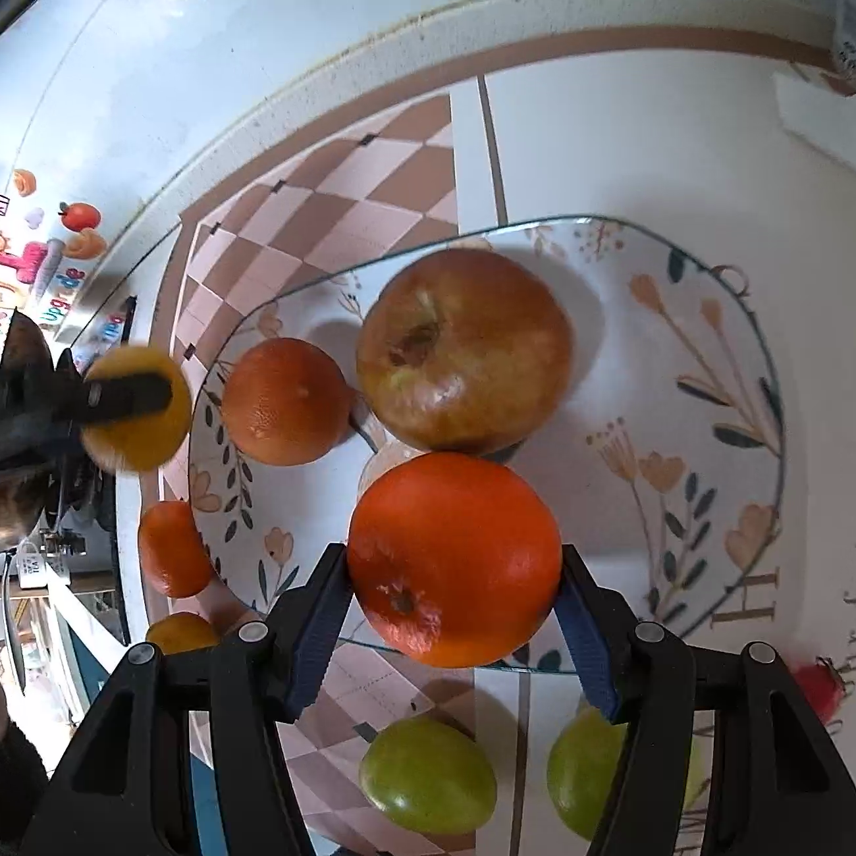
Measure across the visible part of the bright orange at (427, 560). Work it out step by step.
Real span: about 5.4 cm
Edges: (347, 560), (560, 560)
Span in pixels = 560 - 347 = 213 px
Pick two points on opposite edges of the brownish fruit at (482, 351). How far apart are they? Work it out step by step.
Real span: about 6.2 cm
Edges: (359, 340), (571, 360)
Span in pixels = sqrt((571 - 359)^2 + (360 - 340)^2) = 213 px
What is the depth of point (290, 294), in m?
0.181
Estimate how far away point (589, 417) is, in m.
0.140
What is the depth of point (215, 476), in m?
0.207
